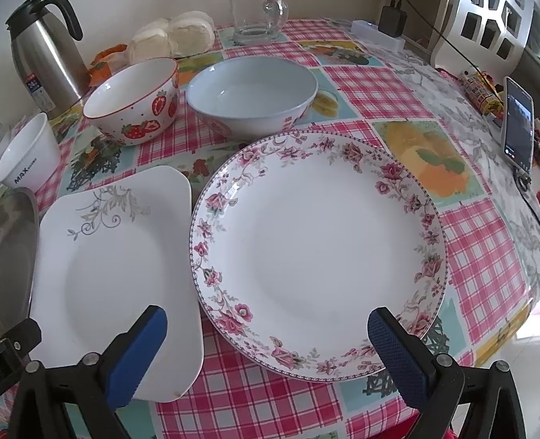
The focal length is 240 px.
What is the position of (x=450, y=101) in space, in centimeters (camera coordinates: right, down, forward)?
(29.5, -19.9, 28.1)

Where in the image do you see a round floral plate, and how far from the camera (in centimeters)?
[316,251], 17.0 centimeters

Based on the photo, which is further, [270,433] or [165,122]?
[165,122]

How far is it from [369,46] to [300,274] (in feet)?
1.504

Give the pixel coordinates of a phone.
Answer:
(517, 124)

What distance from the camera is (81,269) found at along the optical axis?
0.159 m

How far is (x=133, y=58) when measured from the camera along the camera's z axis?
284 millimetres

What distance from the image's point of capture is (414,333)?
0.389 ft

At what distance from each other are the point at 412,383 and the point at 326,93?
292 mm

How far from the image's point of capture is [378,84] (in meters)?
0.279

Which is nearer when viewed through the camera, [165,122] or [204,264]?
[204,264]

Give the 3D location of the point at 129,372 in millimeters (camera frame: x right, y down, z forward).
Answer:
(-49, 52, 62)

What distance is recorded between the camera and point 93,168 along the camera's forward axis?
220 mm

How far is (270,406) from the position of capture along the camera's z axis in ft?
0.397

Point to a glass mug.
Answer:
(257, 14)

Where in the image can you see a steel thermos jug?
[44, 53]

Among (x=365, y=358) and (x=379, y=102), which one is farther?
(x=379, y=102)

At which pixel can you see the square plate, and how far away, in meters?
(111,266), 0.162 meters

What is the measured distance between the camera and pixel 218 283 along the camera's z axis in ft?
0.479

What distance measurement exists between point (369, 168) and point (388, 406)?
18.5 centimetres

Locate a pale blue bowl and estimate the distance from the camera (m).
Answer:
[253, 93], 0.220 m

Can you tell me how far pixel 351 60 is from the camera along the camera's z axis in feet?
1.011

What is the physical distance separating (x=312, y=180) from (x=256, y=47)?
29.5cm
